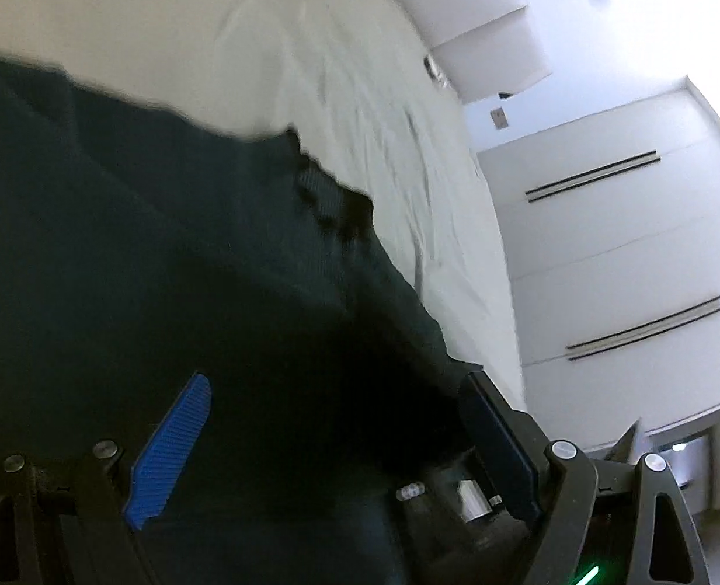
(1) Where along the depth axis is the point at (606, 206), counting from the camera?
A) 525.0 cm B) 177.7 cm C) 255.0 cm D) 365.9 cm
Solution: B)
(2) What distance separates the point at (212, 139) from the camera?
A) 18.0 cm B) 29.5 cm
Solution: A)
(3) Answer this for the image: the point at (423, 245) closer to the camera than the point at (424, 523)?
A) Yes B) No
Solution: B)
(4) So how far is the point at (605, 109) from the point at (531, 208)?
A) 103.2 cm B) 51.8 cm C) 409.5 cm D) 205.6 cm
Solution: A)
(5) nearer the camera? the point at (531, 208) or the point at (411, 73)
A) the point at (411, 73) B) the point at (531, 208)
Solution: A)
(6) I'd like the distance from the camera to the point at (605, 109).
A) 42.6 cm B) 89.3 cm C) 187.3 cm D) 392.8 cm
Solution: C)
